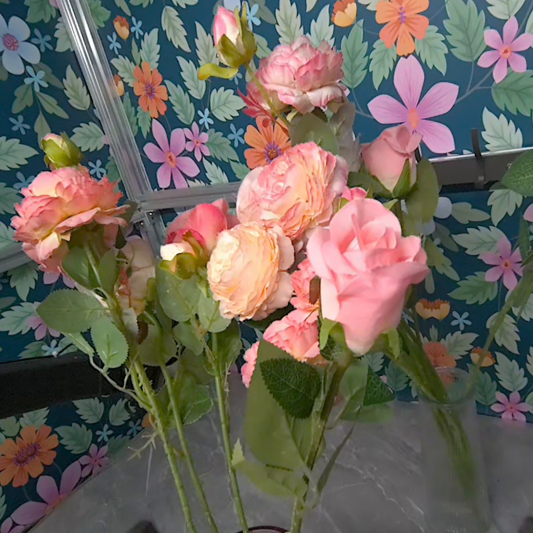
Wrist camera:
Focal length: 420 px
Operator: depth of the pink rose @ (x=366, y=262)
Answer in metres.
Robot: about 0.174 metres
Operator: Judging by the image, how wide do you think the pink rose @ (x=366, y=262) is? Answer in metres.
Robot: about 0.048 metres
